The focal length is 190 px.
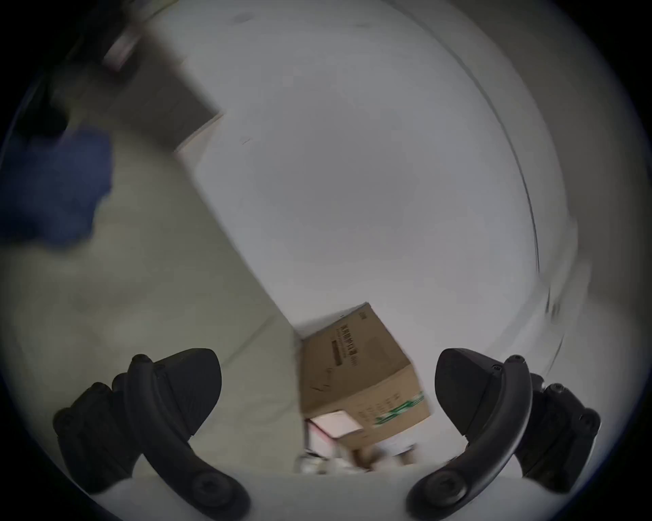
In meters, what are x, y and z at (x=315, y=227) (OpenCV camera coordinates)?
(-0.059, -0.187, 1.075)

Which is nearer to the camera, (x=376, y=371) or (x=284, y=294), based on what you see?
(x=376, y=371)

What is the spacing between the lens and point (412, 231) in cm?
114.5

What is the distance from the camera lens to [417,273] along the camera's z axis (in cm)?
120.7

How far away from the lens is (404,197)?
1.10m

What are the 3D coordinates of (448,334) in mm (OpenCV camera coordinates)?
(1040, 626, 1359)

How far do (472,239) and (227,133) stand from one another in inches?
72.76

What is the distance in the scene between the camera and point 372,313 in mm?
1095

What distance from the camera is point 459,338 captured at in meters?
1.39

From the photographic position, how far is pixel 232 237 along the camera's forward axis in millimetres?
1024

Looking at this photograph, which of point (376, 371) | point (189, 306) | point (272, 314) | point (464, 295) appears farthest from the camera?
point (464, 295)

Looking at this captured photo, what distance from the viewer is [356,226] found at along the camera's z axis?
110.0 centimetres

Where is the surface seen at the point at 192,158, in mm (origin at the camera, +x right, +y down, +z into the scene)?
(-814, -628, 885)

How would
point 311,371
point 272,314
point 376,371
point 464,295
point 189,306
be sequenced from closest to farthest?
point 189,306 < point 376,371 < point 311,371 < point 272,314 < point 464,295

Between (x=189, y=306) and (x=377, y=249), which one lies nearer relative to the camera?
(x=189, y=306)

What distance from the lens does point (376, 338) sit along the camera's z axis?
0.88 meters

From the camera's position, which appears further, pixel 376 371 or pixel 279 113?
pixel 279 113

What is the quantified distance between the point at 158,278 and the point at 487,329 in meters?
2.41

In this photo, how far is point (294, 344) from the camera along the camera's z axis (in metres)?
1.11

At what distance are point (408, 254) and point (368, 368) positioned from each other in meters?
0.76

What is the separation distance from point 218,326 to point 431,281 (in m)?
1.29

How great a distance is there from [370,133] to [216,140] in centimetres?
93.3

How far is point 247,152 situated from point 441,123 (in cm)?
136.3
